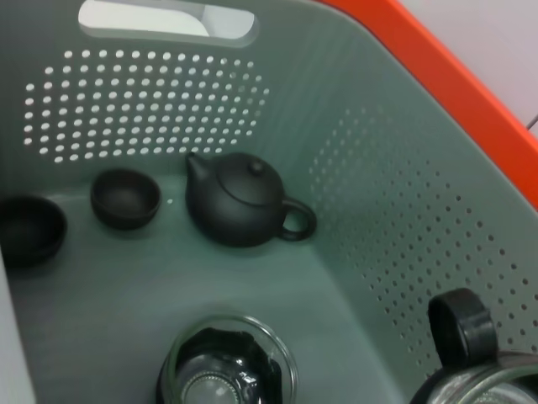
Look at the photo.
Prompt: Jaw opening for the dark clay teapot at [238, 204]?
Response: approximately 91 mm

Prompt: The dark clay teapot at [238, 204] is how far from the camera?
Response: approximately 383 mm

